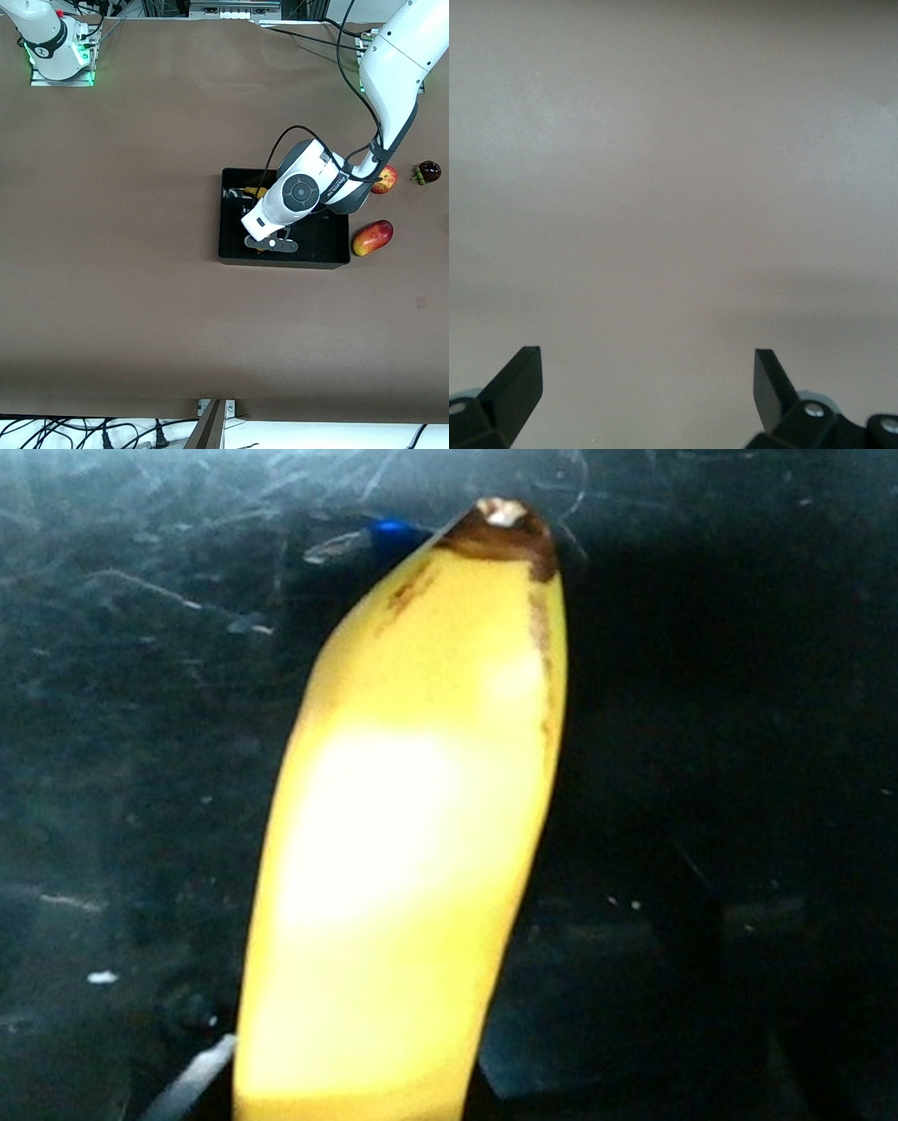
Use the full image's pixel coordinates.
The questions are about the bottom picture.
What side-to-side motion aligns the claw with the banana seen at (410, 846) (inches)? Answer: Left: 0.4 in.
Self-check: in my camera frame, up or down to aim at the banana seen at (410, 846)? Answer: Up.
